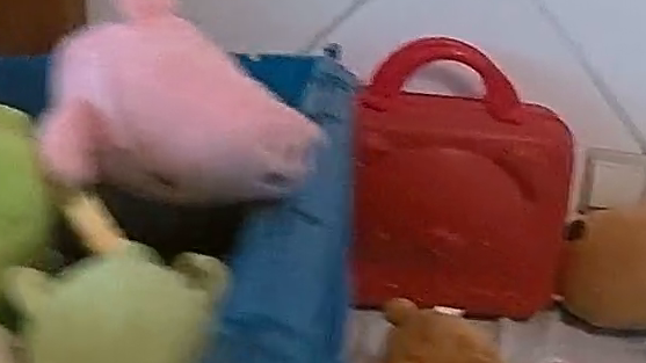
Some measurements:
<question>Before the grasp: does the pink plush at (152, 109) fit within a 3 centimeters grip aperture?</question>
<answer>no</answer>
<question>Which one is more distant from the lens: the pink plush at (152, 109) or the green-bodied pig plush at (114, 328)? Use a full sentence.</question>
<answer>Of the pink plush at (152, 109) and the green-bodied pig plush at (114, 328), the one sitting further away is the pink plush.</answer>
